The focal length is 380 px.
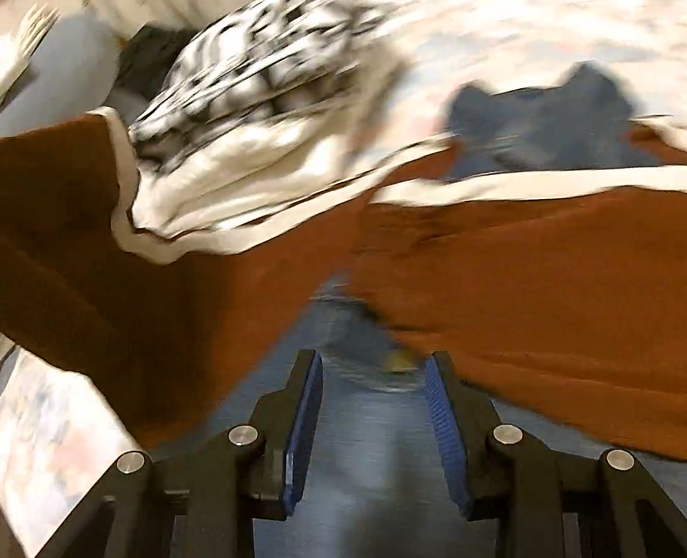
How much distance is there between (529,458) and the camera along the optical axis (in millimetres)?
63

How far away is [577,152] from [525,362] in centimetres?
18.3

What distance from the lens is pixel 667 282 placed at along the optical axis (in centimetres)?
16.9

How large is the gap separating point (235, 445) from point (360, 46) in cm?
42.9

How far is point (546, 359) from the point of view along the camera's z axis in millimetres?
182

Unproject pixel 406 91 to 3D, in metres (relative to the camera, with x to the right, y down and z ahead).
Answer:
(0.075, -0.229, 0.429)

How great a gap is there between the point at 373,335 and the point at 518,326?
0.292 feet

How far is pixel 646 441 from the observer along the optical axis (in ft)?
0.421

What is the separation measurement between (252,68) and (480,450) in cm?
37.6

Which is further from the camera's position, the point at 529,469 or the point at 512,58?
the point at 512,58

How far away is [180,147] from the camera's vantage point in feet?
1.316

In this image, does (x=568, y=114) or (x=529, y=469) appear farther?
(x=568, y=114)

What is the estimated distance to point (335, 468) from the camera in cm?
19.6

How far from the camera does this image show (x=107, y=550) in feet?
0.144

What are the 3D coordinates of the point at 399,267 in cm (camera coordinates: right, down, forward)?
(3.9, -0.8, 26.7)

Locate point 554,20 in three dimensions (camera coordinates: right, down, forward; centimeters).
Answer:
(32.7, -40.8, 43.7)

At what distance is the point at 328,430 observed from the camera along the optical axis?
0.696 feet

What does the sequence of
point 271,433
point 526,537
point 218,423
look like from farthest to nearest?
point 218,423, point 271,433, point 526,537

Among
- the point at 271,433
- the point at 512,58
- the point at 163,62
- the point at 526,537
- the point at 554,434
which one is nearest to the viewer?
the point at 526,537

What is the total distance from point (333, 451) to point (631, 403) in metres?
0.162

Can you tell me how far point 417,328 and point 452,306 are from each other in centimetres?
2.5

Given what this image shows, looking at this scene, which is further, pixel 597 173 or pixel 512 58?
pixel 512 58

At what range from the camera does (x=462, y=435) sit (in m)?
0.075
